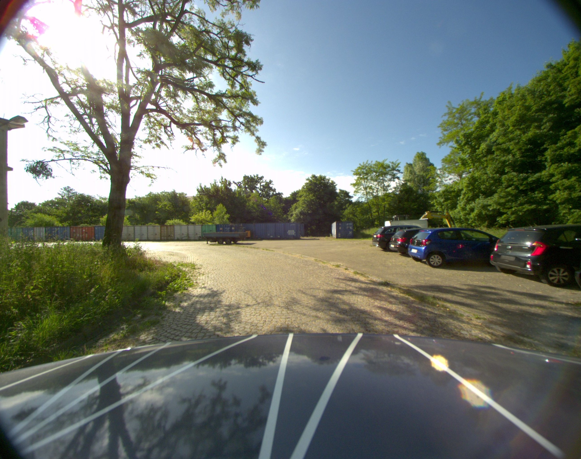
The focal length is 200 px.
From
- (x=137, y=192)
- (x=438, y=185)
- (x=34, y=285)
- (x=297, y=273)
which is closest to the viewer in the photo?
(x=34, y=285)

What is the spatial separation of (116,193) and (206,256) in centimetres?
684

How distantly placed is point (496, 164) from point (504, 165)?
0.57 metres

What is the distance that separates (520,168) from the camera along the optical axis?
1779 cm

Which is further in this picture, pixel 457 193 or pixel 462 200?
pixel 457 193

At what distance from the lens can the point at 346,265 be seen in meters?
9.44

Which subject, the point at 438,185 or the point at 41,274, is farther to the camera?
the point at 438,185

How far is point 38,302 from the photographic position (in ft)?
10.8

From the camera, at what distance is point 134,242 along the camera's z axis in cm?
778

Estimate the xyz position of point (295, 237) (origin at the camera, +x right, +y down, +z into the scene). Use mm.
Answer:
(672, 803, 31693)

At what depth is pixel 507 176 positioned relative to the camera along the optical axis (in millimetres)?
18594

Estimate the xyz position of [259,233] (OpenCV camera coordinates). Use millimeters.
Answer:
(-5145, 222, 32110)

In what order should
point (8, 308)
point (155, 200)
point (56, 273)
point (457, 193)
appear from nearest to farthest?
point (8, 308) < point (56, 273) < point (457, 193) < point (155, 200)

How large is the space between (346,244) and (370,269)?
1386 cm

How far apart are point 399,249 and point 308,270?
5047 mm

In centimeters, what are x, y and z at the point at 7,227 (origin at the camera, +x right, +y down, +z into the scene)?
(-1092, -15, 784)

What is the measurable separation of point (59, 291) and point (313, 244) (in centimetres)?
1973

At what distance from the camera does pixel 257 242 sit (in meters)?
27.3

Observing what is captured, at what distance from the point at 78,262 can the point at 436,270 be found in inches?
402

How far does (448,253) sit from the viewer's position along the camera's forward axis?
7.36m

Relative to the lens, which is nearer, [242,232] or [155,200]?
[242,232]

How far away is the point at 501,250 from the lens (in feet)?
19.5

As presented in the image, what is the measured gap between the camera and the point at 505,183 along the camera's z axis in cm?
1711
